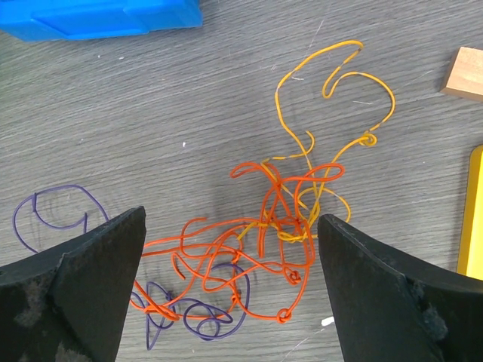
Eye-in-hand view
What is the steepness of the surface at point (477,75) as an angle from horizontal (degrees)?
2
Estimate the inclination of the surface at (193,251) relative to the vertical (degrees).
89
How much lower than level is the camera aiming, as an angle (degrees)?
76
